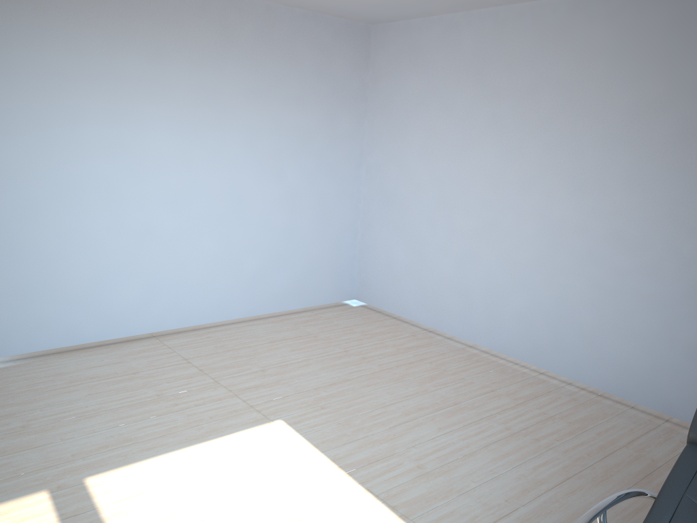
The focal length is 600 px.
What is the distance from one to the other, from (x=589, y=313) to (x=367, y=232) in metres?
2.59

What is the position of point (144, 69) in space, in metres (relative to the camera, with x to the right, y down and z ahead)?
(-1.61, -1.52, 4.78)

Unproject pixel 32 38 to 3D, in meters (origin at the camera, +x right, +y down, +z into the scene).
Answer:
(-2.22, -1.57, 4.25)

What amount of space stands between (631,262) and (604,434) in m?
1.24

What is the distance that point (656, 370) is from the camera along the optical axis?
425 centimetres

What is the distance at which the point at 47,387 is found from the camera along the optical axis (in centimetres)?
414

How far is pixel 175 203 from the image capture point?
516cm

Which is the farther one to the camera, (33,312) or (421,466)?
(33,312)

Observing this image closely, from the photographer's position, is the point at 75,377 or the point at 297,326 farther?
the point at 297,326

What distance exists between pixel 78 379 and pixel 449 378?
2.76m

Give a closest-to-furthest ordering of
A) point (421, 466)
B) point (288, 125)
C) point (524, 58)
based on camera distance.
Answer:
point (421, 466), point (524, 58), point (288, 125)

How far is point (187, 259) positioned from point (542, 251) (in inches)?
119

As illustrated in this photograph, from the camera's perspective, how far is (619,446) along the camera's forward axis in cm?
381

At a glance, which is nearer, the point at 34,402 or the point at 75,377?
the point at 34,402

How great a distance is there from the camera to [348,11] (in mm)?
5547

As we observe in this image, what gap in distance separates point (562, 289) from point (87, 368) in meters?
3.69

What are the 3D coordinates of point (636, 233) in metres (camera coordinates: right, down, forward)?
(2.04, -0.20, 4.28)

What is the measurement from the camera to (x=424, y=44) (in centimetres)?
564

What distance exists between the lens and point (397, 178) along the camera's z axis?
6.06 metres

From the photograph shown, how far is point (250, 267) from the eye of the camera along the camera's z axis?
5.77m

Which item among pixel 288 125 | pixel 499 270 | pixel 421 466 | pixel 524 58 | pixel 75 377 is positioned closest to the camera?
pixel 421 466

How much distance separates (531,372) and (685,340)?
1241 millimetres

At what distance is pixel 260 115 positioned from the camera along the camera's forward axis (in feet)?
18.1
